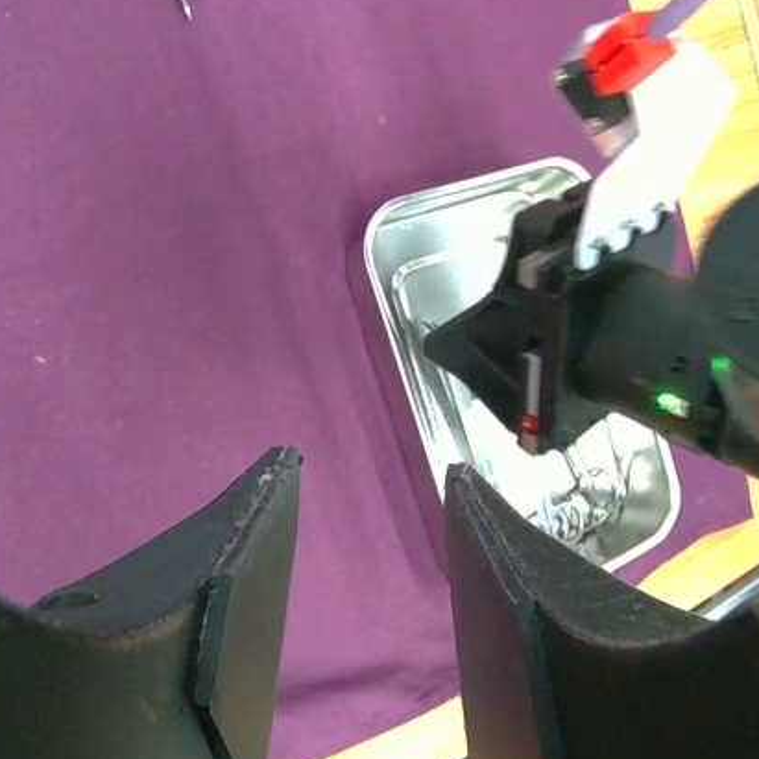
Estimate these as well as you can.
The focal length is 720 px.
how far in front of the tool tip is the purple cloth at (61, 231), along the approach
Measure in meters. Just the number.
0.188
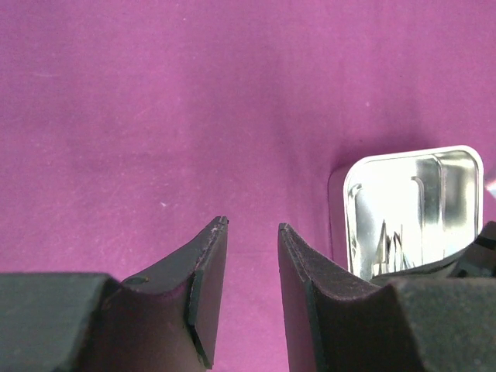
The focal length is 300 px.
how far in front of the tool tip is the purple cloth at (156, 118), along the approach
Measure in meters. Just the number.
0.134
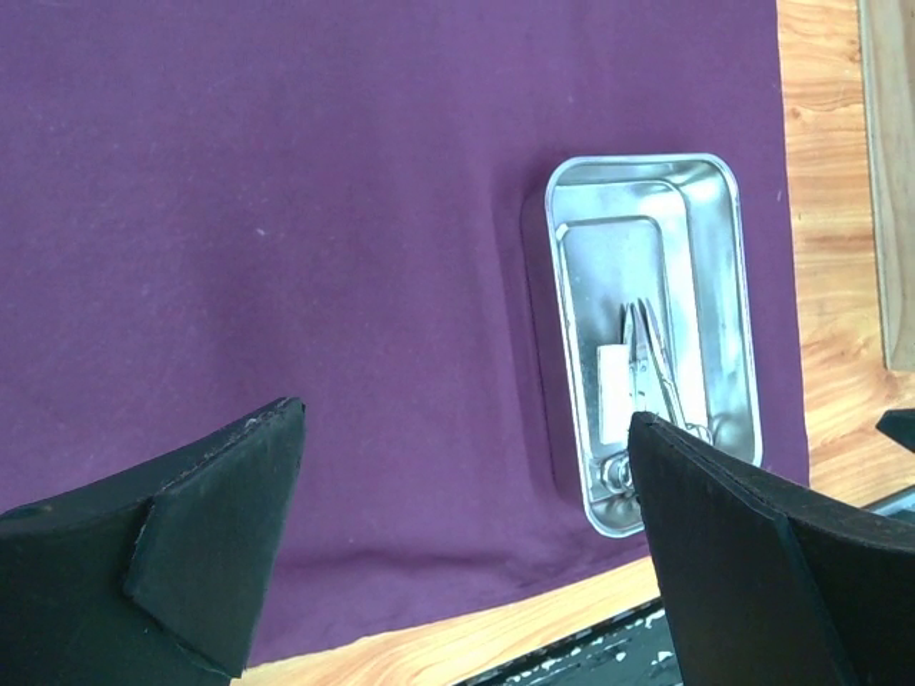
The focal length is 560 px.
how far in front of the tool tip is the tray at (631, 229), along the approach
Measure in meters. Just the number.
0.248
